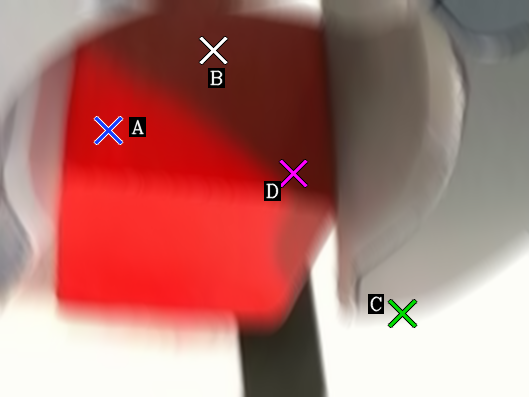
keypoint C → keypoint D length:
8 centimeters.
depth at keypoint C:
18 centimeters.
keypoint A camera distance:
11 centimeters.
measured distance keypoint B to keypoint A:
2 centimeters.
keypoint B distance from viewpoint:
12 centimeters.
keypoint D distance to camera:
12 centimeters.
